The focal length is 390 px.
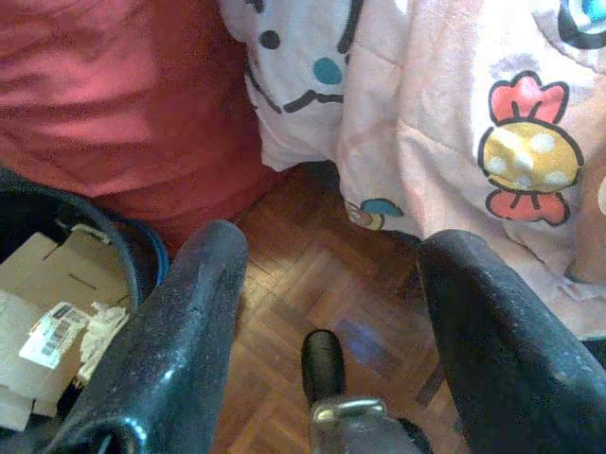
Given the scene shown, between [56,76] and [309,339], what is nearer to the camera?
[56,76]

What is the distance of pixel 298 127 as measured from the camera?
40.5 centimetres

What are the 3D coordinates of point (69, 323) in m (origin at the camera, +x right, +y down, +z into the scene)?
(-0.318, 0.131, 0.515)

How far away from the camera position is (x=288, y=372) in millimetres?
645

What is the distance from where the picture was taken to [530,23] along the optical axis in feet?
0.83

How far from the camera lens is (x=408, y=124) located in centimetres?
30.3

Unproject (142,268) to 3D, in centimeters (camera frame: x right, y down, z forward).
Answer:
(-17.1, 4.4, 40.4)

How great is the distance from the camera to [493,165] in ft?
0.95

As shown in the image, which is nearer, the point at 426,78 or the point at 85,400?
the point at 85,400

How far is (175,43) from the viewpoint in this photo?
35.4 cm

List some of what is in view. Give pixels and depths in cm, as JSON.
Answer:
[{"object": "dark bin", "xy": [67, 283], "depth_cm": 48.6}, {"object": "wooden parquet floor", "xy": [311, 283], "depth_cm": 67.8}]

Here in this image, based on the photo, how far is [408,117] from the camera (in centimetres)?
30.0

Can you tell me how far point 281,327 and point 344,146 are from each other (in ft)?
1.29

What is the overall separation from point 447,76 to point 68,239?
18.03 inches

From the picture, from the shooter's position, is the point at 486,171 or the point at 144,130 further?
the point at 144,130

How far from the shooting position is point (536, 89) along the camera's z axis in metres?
0.27

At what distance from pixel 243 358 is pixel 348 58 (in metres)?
0.52

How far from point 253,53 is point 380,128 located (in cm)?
15.0
